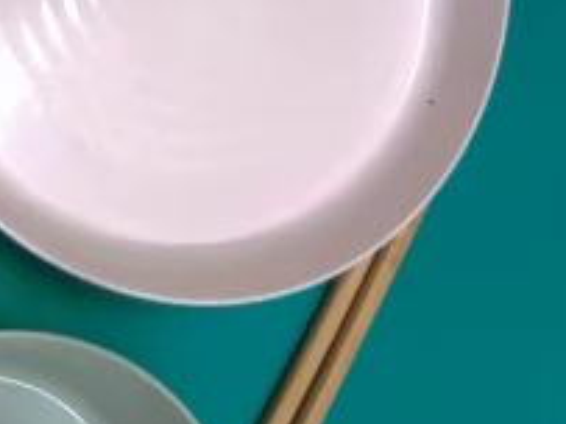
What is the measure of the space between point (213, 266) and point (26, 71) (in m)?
0.073

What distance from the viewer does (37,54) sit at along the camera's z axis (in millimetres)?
233

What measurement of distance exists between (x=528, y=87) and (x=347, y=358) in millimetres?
110

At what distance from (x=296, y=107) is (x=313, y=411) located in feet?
0.292

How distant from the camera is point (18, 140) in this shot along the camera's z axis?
0.752ft

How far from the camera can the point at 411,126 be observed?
28.7 cm

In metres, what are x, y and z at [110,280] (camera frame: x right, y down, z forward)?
(-0.044, 0.017, 0.225)

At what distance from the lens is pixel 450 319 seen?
0.305 metres

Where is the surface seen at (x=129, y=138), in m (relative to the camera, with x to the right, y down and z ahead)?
(-0.042, -0.020, 0.246)

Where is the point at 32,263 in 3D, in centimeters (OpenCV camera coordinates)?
(-6.7, 1.4, 23.6)

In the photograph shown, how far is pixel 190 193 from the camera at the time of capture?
255 millimetres

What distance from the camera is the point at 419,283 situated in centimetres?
30.0

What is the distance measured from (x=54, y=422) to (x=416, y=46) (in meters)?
0.156

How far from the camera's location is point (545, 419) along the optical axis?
0.326m

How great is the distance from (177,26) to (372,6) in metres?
0.063

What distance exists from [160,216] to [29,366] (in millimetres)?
59

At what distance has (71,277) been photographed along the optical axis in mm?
242

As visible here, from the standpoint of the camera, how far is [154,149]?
25.0 centimetres
